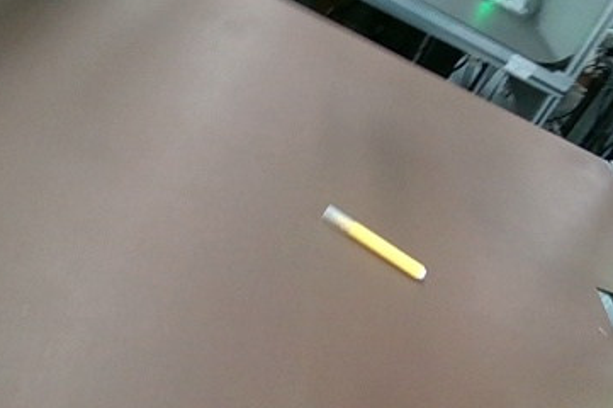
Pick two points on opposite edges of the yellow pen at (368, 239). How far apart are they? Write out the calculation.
Actual size ≈ 13.5 cm
Endpoints: (326, 211), (424, 276)
Size in pixels = √((424 - 326)² + (276 - 211)²) = 118 px
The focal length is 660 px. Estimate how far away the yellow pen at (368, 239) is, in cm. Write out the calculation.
Depth = focal length · actual size / size in pixels = 660 · 13.5 / 118 = 75.5 cm
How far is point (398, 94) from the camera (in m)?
1.219
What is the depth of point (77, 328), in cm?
48.8
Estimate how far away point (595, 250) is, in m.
1.027
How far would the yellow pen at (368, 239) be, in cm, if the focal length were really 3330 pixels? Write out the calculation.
Depth = focal length · actual size / size in pixels = 3330 · 13.5 / 118 = 381.0 cm
